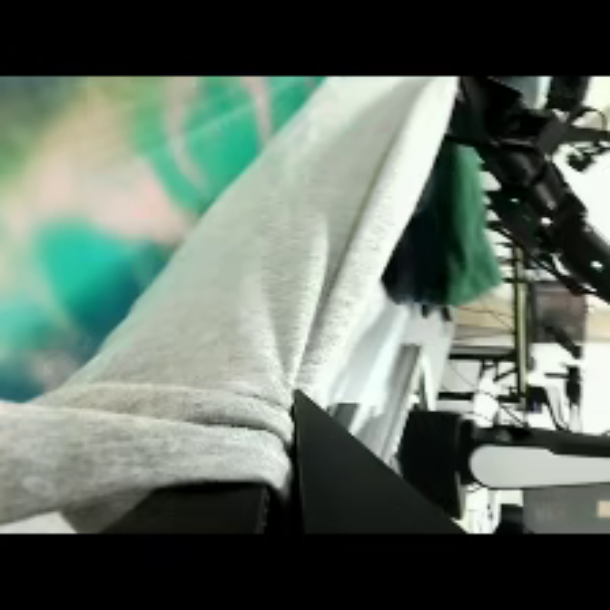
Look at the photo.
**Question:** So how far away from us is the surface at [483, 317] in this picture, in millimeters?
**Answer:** 3678 mm

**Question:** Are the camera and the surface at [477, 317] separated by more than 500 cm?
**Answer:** no

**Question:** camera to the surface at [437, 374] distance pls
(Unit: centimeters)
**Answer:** 115.2 cm

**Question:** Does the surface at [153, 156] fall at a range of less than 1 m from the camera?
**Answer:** yes

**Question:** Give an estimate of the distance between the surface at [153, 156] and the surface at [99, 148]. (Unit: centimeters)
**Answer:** 4.7 cm

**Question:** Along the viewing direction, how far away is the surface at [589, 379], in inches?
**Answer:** 129.3 in

